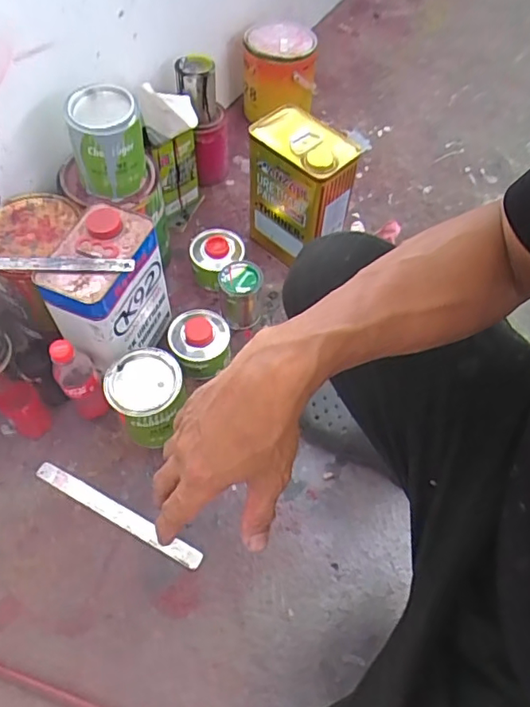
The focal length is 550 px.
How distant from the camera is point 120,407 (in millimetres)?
753

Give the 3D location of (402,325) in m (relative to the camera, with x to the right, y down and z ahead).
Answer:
(0.098, -0.020, 0.388)

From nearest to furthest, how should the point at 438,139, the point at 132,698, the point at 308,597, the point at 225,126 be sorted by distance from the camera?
the point at 132,698, the point at 308,597, the point at 225,126, the point at 438,139

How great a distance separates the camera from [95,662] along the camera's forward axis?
70.8 cm

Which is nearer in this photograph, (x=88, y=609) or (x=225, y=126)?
(x=88, y=609)

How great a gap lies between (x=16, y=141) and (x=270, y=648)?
32.02 inches

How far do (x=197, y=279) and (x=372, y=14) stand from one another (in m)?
1.118

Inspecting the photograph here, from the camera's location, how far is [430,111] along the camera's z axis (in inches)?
54.69

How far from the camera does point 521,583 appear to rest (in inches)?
16.39

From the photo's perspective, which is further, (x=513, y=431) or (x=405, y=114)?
(x=405, y=114)

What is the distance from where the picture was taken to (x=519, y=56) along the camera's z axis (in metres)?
1.545

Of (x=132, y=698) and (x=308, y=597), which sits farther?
(x=308, y=597)

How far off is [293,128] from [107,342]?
1.582 feet

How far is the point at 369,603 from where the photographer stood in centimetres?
75.5

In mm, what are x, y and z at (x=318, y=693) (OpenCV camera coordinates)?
(68, 433, 695)

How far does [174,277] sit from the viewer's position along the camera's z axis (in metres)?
1.053

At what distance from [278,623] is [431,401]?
0.437 metres

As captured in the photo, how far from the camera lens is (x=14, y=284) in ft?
2.638

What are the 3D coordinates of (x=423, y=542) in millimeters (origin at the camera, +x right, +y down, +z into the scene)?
(138, 164, 474)

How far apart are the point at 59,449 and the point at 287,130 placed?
2.122 ft

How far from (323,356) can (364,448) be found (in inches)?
19.99

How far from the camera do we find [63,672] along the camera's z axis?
70.2cm

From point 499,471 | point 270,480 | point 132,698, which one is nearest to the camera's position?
point 270,480
